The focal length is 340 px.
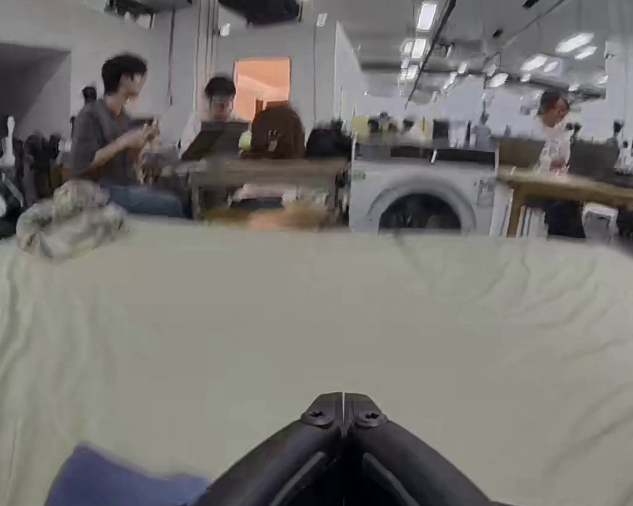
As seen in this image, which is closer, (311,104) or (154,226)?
(154,226)

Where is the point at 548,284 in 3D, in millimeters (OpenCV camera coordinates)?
(456, 66, 576)

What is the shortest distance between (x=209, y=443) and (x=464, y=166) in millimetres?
1262

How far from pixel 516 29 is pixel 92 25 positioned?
27.052 ft

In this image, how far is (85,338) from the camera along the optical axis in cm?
41.2

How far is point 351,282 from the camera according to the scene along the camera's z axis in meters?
0.618

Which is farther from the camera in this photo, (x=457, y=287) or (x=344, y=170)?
(x=344, y=170)

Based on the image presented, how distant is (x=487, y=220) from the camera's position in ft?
4.185

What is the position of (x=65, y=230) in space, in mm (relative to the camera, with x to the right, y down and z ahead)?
(-680, -55, 774)

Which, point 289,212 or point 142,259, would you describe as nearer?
point 142,259

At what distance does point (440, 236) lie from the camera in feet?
3.014

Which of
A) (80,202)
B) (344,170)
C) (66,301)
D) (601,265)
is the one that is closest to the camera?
(66,301)

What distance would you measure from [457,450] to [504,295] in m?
0.369

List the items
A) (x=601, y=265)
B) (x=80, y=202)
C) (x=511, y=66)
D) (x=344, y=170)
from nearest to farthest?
(x=601, y=265) → (x=80, y=202) → (x=344, y=170) → (x=511, y=66)

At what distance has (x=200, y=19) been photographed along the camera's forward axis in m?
4.956

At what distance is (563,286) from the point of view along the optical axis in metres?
0.564

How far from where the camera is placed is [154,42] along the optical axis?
4.966 meters

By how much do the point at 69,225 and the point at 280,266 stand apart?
64.2 cm

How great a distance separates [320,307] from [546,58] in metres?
8.625

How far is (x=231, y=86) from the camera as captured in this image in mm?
2028

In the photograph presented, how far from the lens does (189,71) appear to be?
528.4 centimetres

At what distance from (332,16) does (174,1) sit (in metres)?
3.203

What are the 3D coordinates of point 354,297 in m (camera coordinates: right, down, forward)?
(0.061, 0.073, 0.561)
